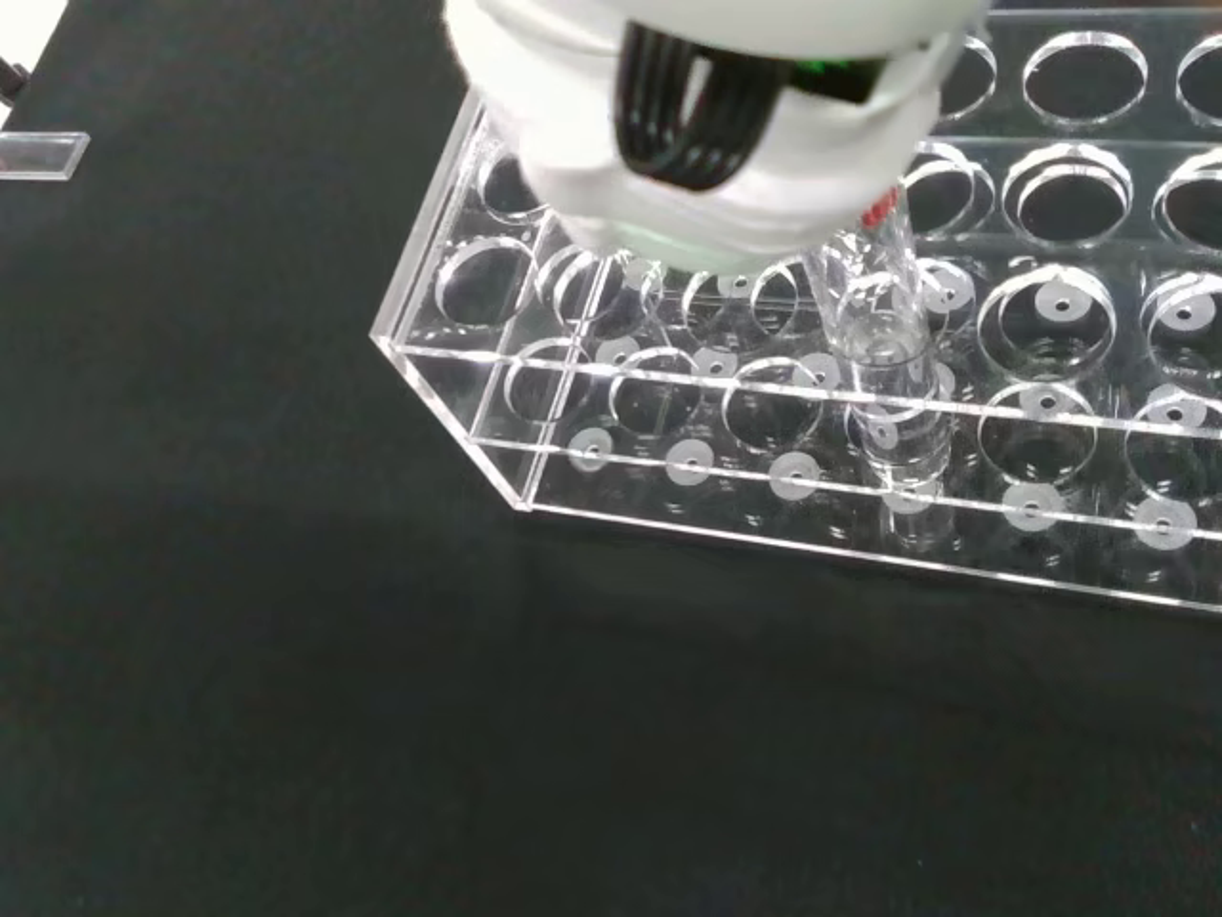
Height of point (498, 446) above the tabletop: 26mm.
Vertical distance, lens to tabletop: 231mm.
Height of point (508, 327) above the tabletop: 45mm.
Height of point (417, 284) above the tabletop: 72mm.
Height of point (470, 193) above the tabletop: 70mm.
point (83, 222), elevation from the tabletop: 0mm.
